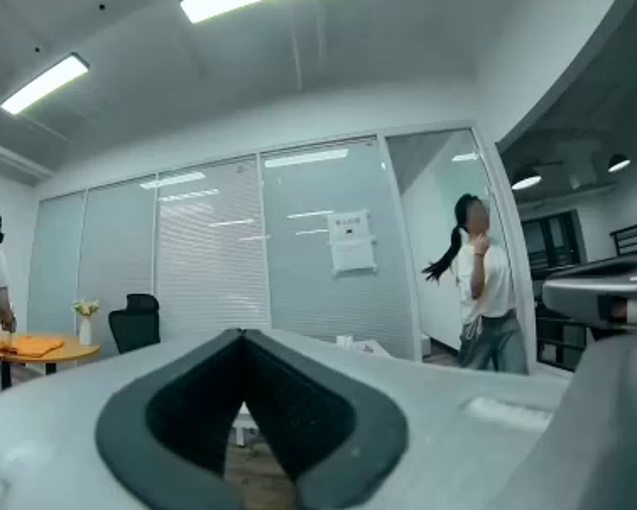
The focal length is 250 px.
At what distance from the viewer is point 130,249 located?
2.040 meters

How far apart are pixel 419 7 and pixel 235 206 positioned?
2.724 meters

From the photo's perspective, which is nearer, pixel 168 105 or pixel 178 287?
pixel 178 287

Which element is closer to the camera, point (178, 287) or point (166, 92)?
point (178, 287)

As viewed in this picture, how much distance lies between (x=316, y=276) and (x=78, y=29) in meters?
3.317

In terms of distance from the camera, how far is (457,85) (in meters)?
2.172

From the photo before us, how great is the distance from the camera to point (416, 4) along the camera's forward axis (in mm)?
1849

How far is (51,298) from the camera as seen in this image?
1.973m

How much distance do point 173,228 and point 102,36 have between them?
2072 mm

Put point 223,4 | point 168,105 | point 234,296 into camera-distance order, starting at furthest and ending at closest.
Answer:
point 168,105 → point 234,296 → point 223,4

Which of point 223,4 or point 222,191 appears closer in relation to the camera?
point 223,4

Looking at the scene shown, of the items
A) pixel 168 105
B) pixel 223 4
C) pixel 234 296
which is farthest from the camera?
pixel 168 105

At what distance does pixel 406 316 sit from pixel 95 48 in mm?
3803

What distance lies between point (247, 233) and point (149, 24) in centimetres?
223.3

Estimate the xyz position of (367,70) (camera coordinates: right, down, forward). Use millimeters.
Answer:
(594, -1777, 2197)

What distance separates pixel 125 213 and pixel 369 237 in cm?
233.4

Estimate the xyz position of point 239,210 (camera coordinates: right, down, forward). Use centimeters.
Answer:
(-66.4, -37.3, 207.4)

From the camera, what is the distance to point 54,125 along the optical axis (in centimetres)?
204.1

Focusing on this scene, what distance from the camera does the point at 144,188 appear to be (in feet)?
6.889

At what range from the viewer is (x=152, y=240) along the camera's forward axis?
6.715 feet

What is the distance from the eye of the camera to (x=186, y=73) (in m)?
2.099

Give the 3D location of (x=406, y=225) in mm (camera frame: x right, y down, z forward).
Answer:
(711, -222, 2114)

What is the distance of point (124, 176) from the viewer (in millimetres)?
2084
